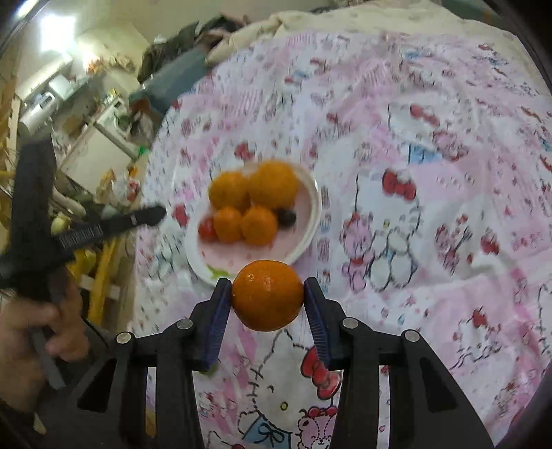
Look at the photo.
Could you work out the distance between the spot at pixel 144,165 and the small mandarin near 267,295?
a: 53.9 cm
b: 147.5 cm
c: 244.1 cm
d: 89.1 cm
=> c
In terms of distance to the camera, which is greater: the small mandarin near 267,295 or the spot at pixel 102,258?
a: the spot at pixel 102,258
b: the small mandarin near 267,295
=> a
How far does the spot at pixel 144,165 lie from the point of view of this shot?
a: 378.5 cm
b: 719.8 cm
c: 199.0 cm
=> c
